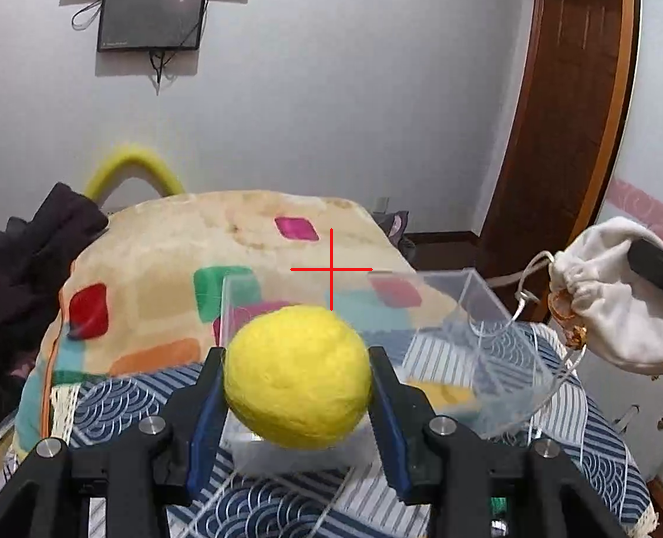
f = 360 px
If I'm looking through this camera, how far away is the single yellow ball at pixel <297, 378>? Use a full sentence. The camera sees the single yellow ball at pixel <297, 378> at a depth of 0.09 m.
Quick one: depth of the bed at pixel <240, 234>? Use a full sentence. From where the picture was taken, the bed at pixel <240, 234> is about 0.72 m away.
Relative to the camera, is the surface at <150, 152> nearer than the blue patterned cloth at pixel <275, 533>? no
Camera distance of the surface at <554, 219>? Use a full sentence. From the lens, the surface at <554, 219> is about 1.80 m away.
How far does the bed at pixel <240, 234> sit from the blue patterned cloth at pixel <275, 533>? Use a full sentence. The distance separating the blue patterned cloth at pixel <275, 533> and the bed at pixel <240, 234> is roughly 0.60 m.
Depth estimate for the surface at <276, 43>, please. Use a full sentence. Along the camera's viewing axis, the surface at <276, 43> is 1.28 m out.
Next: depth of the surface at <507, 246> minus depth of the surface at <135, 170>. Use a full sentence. The front-to-back separation from the surface at <135, 170> back to the surface at <507, 246> is 0.86 m.
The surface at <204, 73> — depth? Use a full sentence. The camera is separated from the surface at <204, 73> by 1.22 m.
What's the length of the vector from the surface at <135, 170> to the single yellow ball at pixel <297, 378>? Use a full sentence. In the real scene, the surface at <135, 170> and the single yellow ball at pixel <297, 378> are separated by 1.50 m, point to point.
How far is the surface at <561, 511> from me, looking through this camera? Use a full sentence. The image puts the surface at <561, 511> at a depth of 0.05 m.
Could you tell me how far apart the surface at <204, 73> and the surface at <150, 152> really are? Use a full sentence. distance from the surface at <204, 73> to the surface at <150, 152> is roughly 0.39 m
